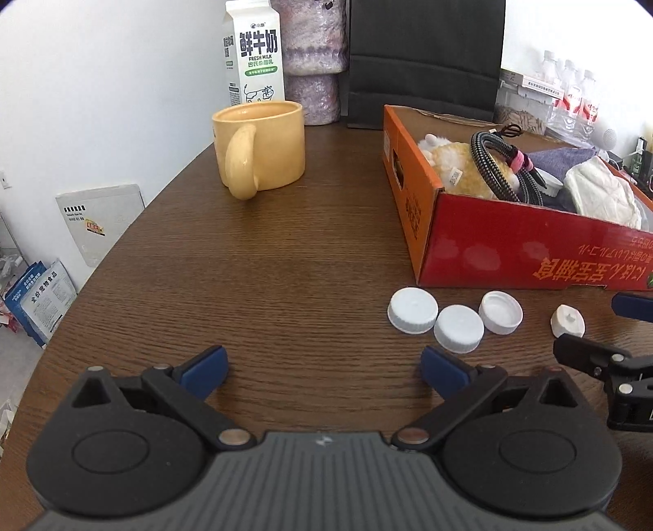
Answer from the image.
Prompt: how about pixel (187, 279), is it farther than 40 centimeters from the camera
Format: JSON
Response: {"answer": false}

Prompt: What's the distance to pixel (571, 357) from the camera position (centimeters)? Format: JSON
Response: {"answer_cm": 12.2}

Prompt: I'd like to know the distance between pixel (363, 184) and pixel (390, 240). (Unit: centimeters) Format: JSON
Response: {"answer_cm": 9.8}

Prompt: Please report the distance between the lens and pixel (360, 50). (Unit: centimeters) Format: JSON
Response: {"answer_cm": 38.3}

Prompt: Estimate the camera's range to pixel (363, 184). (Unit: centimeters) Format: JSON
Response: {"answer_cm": 30.4}

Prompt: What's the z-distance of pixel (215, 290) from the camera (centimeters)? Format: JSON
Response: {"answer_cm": 19.5}

